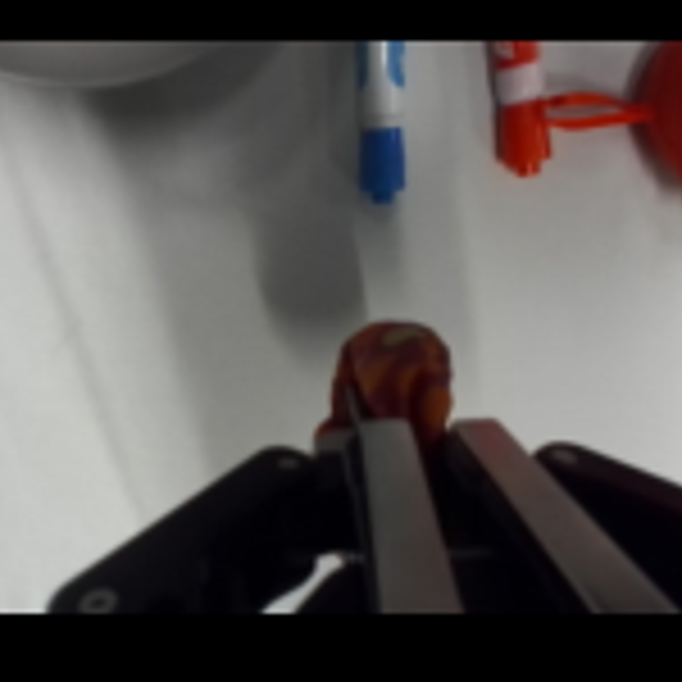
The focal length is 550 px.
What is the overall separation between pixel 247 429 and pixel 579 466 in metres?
0.184

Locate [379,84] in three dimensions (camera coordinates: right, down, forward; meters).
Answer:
(0.014, -0.098, 0.211)

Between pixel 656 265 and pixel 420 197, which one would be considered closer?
pixel 420 197

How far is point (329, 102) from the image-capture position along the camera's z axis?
0.226 meters

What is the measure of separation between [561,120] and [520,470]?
174 mm

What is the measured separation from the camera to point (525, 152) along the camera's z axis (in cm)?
22.9

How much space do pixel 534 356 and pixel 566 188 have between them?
78 mm

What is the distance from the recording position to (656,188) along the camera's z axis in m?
0.254

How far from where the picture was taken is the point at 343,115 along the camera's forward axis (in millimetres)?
228

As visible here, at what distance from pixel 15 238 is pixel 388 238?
6.48 inches

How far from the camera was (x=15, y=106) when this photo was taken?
0.692ft

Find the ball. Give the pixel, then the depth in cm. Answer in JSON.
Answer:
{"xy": [393, 375], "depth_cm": 13.8}

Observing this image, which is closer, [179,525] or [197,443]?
[179,525]

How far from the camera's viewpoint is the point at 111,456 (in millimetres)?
266

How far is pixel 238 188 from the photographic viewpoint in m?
0.232

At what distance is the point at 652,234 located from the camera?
0.261 meters

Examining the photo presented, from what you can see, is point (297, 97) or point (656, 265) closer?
point (297, 97)

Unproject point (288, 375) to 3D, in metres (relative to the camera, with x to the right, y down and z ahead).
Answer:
(-0.025, 0.016, 0.263)
